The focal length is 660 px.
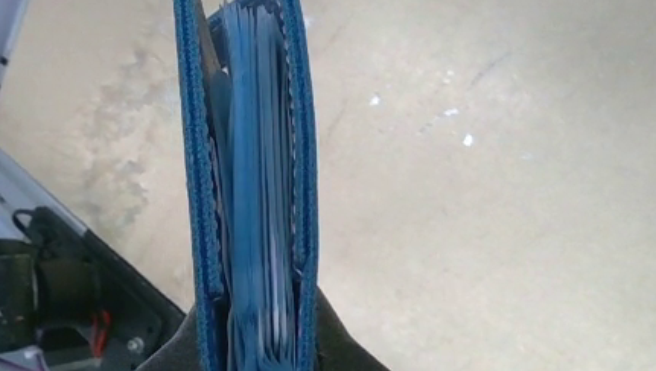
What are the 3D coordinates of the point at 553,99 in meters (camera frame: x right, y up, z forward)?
(0.130, 0.049, 0.401)

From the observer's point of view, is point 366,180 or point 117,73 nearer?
point 366,180

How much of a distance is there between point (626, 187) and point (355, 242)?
0.564ft

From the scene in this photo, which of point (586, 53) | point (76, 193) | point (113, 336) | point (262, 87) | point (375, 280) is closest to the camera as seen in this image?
point (262, 87)

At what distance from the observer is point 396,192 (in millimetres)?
449

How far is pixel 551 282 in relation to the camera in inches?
15.63

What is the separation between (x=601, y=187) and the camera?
0.386 metres

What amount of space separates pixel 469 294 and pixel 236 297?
35.4 centimetres

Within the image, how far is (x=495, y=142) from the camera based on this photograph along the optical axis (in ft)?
1.369

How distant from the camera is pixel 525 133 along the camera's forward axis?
1.340ft

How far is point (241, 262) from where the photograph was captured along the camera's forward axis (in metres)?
0.086

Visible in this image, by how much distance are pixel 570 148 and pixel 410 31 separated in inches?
5.07

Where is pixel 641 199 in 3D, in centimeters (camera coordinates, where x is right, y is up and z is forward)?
(17.0, -0.9, 37.5)

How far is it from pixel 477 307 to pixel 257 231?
35.4cm

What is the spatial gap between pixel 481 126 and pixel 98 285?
359mm

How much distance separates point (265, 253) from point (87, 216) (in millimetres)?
563

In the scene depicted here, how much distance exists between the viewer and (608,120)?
0.386 m

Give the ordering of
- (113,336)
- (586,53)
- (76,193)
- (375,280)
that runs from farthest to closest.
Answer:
(76,193) > (113,336) > (375,280) > (586,53)

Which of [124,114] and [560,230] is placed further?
[124,114]

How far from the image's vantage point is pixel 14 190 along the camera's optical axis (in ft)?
2.159

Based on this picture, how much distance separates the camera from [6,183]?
66.3cm

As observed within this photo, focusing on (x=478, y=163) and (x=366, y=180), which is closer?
(x=478, y=163)

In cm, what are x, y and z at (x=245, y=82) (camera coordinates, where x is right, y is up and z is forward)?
(-1.2, 1.5, 9.5)
